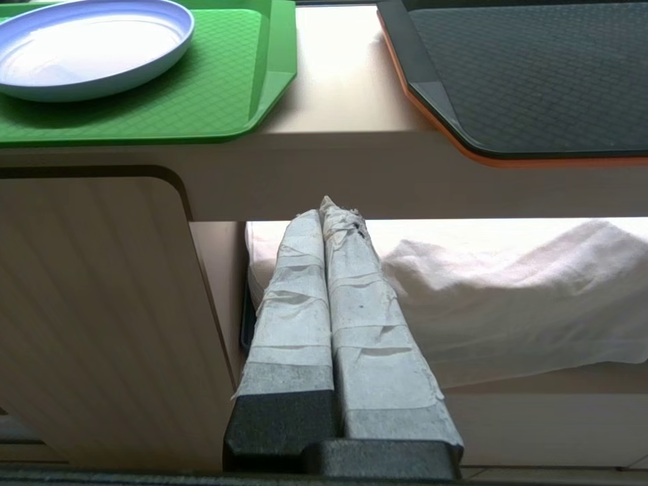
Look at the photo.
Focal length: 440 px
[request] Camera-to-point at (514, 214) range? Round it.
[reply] Approx. 39cm.
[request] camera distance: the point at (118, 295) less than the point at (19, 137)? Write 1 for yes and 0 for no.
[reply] 0
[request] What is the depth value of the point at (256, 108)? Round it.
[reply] Approx. 32cm.
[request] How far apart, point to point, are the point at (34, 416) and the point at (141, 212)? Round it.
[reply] Approx. 58cm.
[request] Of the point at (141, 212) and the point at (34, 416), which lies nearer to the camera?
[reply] The point at (141, 212).
